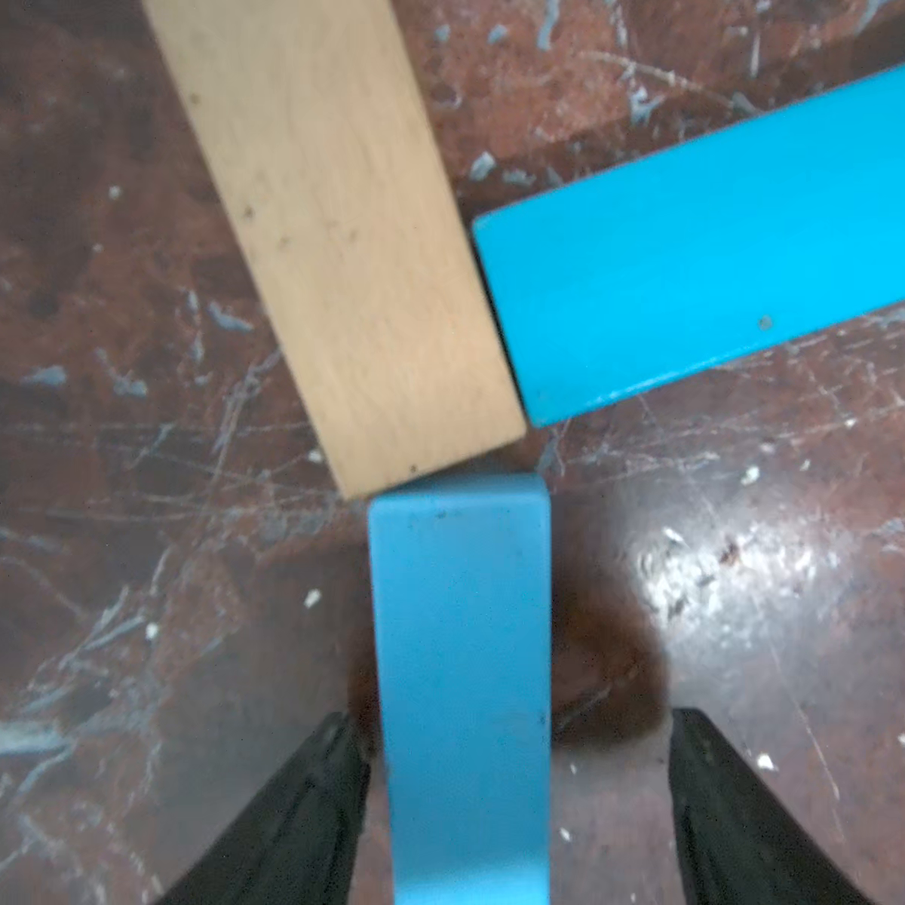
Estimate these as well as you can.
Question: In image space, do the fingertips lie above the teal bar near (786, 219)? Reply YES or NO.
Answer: NO.

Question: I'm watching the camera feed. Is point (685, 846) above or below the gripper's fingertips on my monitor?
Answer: Below.

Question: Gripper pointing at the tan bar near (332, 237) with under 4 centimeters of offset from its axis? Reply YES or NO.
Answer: NO.

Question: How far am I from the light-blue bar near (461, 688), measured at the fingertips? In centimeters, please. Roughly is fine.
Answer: About 2 centimeters.

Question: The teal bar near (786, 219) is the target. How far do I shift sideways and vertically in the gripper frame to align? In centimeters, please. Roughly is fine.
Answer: 4 centimeters right / 8 centimeters up.

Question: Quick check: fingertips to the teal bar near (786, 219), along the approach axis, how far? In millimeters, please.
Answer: About 16 millimeters.

